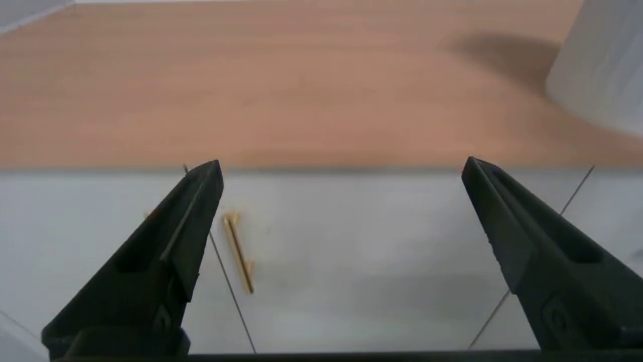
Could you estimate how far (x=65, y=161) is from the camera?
11.05 inches

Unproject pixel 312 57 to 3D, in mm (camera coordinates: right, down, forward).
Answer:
(-13, -177, 461)

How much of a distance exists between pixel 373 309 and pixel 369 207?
0.815 feet

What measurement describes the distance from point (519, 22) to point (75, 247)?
2.637ft

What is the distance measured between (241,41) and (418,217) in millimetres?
394

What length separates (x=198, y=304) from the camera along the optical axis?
1.611ft

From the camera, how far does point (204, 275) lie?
431 millimetres

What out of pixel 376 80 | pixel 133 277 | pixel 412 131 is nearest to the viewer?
pixel 133 277

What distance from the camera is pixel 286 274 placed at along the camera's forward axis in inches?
16.83

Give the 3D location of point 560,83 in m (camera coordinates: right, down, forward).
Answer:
(0.256, -0.106, 0.346)

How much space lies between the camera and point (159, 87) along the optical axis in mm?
384

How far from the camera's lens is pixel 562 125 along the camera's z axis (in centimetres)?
32.0

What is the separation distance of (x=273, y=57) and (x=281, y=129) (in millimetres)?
197

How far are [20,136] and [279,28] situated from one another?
0.42 metres

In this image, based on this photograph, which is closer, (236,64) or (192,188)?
(192,188)

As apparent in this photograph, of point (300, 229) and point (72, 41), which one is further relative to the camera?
point (72, 41)

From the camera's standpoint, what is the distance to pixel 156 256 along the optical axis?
0.08 metres

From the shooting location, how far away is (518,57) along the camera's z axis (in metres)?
0.47

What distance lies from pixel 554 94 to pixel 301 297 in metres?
0.41

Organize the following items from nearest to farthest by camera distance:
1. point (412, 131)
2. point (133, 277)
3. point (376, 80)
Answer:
1. point (133, 277)
2. point (412, 131)
3. point (376, 80)

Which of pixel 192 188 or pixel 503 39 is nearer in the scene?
pixel 192 188

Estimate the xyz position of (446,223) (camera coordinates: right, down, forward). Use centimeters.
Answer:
(13.7, 4.6, 35.8)

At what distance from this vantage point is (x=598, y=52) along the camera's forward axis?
30.0cm
